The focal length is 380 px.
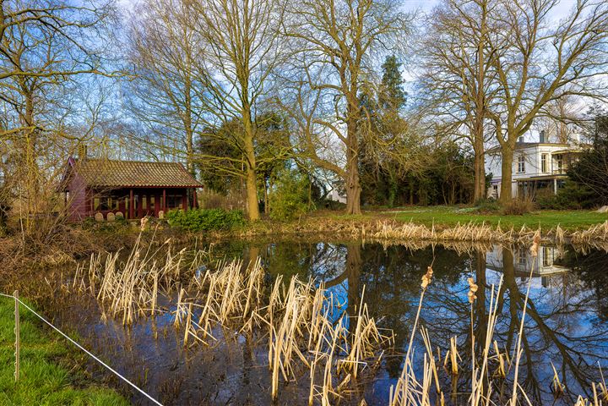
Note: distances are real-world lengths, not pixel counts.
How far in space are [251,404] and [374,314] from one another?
313 centimetres

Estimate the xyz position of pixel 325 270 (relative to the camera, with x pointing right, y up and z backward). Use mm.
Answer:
(573, -1785, -10180)

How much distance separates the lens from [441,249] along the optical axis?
12.9 m

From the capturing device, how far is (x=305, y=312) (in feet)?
17.7

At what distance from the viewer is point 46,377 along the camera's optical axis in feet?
11.4

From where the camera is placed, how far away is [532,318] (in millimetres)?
6012

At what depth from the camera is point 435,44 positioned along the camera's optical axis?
2356 cm

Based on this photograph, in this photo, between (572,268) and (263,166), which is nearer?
(572,268)

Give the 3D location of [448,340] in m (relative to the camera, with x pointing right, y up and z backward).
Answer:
(1.91, -1.81, -5.05)

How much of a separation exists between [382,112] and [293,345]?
15.8 m

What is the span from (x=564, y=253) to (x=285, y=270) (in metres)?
8.59

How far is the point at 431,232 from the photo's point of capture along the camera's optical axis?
1548 cm

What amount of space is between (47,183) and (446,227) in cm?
1412

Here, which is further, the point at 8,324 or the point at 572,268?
the point at 572,268

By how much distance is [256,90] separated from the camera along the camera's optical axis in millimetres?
19625

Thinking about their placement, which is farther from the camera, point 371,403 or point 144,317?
point 144,317

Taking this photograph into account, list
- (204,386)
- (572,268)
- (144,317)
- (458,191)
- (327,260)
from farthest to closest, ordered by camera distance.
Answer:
(458,191)
(327,260)
(572,268)
(144,317)
(204,386)

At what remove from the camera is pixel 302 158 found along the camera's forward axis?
21219 mm

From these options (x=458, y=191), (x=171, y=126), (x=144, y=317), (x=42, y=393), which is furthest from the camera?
(x=458, y=191)

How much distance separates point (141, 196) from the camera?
24.0 m

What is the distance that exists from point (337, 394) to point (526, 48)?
81.4 feet

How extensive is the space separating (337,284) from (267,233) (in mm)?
10094

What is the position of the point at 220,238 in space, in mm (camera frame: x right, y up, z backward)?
(-3667, -1545, -16875)
